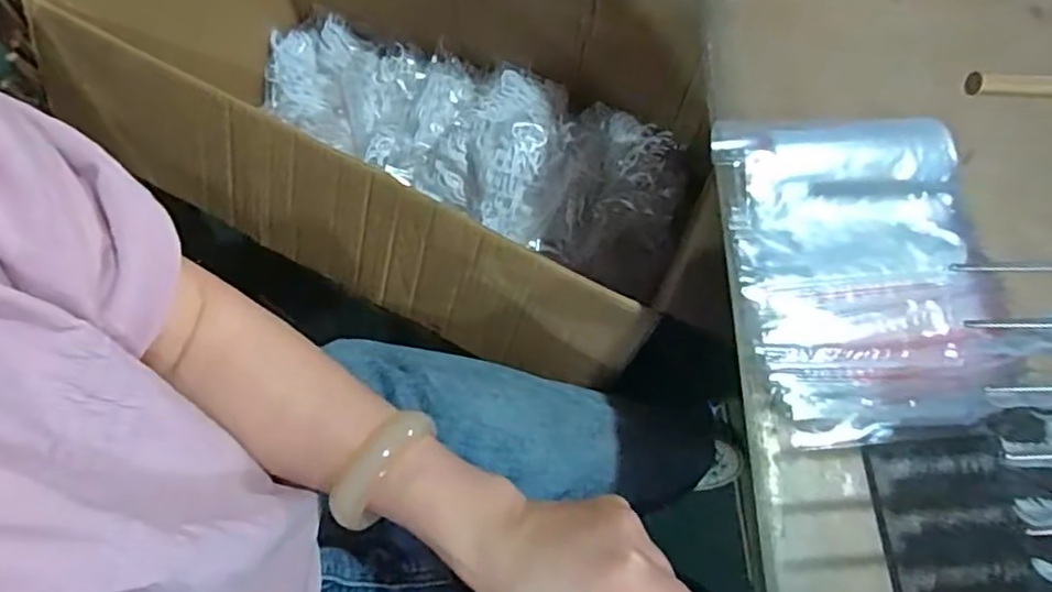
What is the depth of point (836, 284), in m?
0.417
